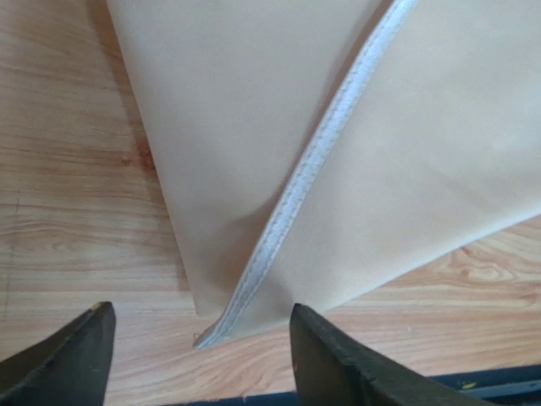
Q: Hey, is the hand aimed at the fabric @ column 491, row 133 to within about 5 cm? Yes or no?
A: no
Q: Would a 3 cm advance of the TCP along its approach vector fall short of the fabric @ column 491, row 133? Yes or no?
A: yes
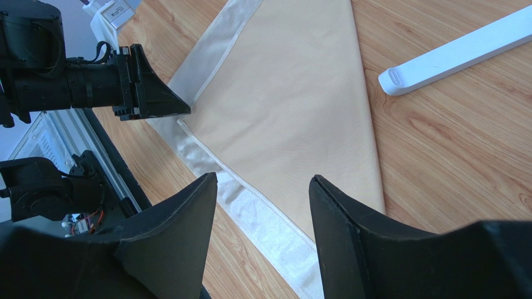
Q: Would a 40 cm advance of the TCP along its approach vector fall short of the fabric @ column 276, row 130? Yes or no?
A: no
